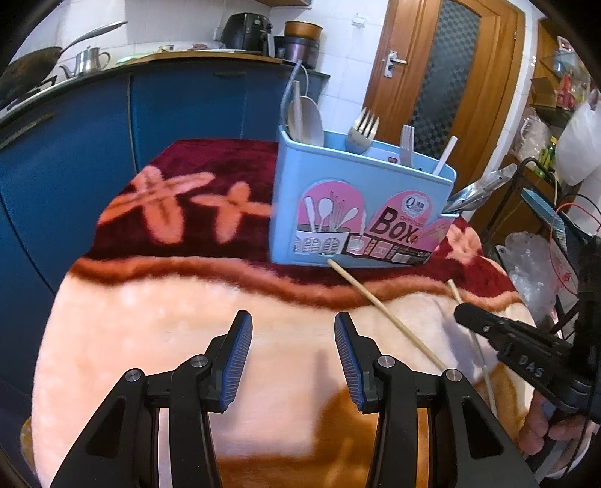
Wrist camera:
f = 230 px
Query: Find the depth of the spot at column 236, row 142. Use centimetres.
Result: Somewhere near 40.0 cm.
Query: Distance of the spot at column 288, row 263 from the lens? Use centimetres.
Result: Approximately 20.7 cm.
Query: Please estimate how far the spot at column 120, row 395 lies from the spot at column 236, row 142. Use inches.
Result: Close to 17.5 in.
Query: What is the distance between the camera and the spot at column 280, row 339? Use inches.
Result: I'd say 5.9 in.
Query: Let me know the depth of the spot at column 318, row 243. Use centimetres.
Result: That's 19.1 cm.
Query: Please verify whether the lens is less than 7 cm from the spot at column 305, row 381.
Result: no
